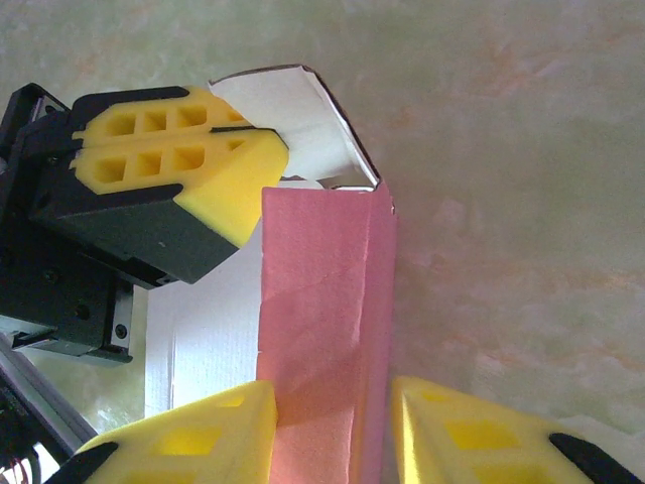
Input: camera to the folded pink wall at pixel [323, 282] distance pls
Give it in millimeters. Format: JSON
Output: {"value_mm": 90}
Input: Need the closer of point [185, 108] and point [522, 281] to the camera. Format: JSON
Output: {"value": "point [185, 108]"}
Input: From the camera, how far is point [338, 247]? Give it in millimeters. Format: JSON
Output: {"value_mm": 89}
Input: How far does the camera sit from point [356, 439]? Give it in millimeters. Format: JSON
Output: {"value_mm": 86}
Input: When you look at this picture and think about how far things are from the camera, which would you say is nearer, point [490, 126] or point [48, 421]? Format: JSON
Output: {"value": "point [490, 126]"}
Input: From where this photo was taken, how far away is point [392, 100]? Give it in millimeters. Format: JSON
Output: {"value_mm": 209}
